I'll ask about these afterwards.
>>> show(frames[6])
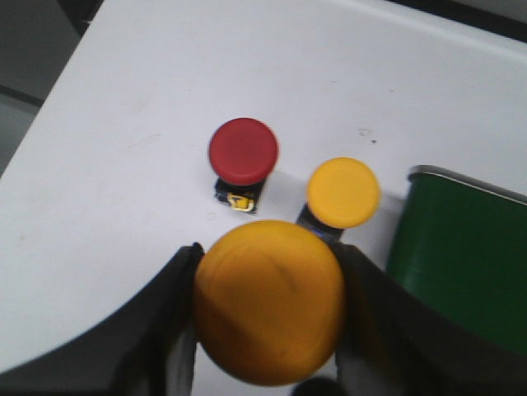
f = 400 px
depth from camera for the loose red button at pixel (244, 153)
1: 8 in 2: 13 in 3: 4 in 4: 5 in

1

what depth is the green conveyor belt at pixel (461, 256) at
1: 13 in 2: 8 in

2

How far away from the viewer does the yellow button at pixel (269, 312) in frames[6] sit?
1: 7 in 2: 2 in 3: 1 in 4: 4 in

4

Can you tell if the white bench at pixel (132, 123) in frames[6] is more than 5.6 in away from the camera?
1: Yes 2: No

1

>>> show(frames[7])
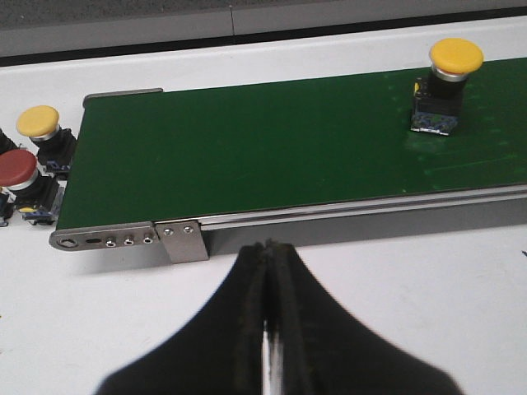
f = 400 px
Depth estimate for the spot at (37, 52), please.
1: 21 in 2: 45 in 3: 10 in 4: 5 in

1

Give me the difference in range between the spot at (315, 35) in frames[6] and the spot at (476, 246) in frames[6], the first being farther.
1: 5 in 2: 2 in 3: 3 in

1

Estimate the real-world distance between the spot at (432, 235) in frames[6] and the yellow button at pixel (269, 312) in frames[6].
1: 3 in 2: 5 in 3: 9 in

2

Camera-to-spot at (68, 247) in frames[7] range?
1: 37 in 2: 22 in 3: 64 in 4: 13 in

4

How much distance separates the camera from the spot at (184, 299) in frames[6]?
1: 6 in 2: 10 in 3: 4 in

3

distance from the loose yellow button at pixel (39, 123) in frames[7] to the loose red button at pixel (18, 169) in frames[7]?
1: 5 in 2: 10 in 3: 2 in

3

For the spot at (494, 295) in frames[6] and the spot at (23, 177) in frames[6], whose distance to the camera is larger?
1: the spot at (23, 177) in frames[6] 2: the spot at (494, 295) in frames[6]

1

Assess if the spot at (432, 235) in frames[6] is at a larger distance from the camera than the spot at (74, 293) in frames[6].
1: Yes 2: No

2

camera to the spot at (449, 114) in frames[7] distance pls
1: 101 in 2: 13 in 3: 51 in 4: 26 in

2

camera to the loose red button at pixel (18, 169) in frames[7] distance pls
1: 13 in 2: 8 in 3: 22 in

1

